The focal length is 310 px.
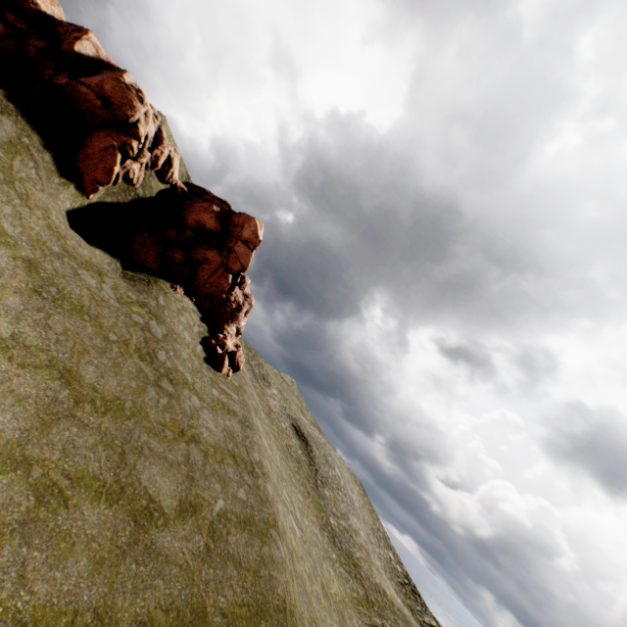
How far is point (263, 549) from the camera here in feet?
44.1

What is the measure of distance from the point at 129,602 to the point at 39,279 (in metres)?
10.9

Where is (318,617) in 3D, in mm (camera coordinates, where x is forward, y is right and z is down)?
(15758, 271, 15290)

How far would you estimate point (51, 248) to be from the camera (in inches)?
516

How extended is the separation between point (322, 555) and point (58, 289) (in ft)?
82.1

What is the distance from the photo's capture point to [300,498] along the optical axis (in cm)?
2844

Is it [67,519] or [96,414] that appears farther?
[96,414]

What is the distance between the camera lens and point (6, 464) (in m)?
7.73

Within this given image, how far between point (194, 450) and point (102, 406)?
4.52 m

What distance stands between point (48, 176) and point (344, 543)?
34.7 meters

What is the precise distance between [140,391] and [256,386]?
1131 inches

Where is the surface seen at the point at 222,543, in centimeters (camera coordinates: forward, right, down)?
(1205, -348, 883)

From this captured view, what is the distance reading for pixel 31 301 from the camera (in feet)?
35.7

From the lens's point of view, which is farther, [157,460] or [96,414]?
[157,460]

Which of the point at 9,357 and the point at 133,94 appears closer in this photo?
the point at 9,357

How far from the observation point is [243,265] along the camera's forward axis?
24.7 metres

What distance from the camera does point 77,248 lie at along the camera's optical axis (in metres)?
14.8

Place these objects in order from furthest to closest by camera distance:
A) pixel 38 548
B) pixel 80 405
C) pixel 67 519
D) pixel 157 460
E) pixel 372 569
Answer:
1. pixel 372 569
2. pixel 157 460
3. pixel 80 405
4. pixel 67 519
5. pixel 38 548

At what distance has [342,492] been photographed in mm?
39000

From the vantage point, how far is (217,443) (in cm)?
1570

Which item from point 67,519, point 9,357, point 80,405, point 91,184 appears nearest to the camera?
point 67,519

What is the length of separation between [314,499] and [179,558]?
79.8ft

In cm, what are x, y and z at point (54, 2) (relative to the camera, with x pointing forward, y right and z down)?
(4647, -3841, -4611)
